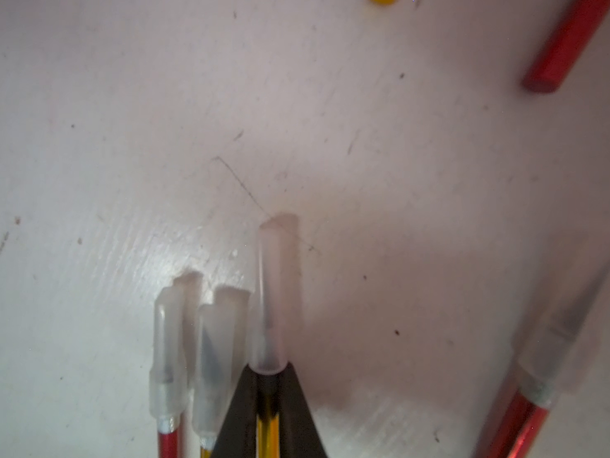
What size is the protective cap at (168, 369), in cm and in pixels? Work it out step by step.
Physical size ≈ 4.3 cm
Endpoints: (168, 287), (168, 417)
Size in the image = 417 − 287 = 130 px
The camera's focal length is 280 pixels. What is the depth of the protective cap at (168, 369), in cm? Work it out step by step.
Distance = focal length × physical size / size in the image = 280 × 4.3 / 130 = 9.3 cm
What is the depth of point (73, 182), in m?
0.095
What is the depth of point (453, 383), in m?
0.090
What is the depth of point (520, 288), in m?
0.082
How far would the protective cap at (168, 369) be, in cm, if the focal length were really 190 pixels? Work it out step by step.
Distance = focal length × physical size / size in the image = 190 × 4.3 / 130 = 6.3 cm
